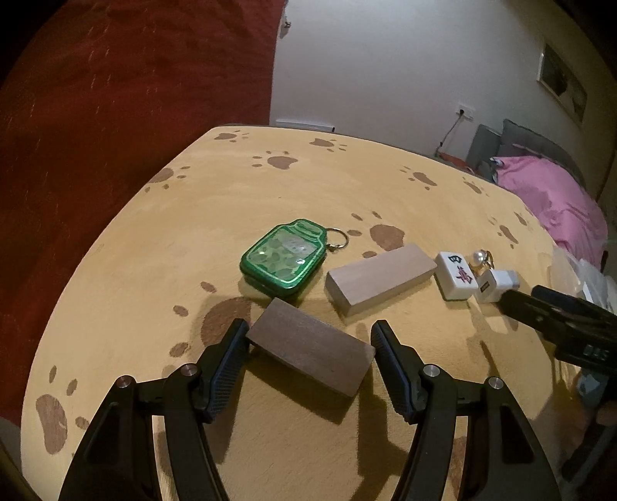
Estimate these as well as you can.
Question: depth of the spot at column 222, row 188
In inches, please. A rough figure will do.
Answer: Maybe 9 inches.

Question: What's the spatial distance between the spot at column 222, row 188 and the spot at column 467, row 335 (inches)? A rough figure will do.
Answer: My estimate is 10 inches.

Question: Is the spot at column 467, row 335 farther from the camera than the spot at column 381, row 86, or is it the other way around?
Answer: It would be the spot at column 381, row 86.

